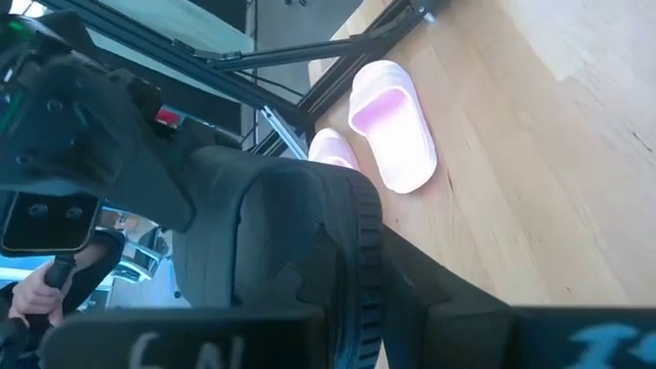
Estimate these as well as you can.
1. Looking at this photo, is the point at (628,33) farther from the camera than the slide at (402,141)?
Nope
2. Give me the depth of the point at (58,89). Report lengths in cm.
13.2 centimetres
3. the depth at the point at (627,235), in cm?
26.0 centimetres
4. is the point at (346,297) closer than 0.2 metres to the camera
Yep
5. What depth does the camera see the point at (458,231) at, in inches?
14.9 inches
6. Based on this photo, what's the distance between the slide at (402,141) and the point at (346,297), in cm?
40.9 centimetres
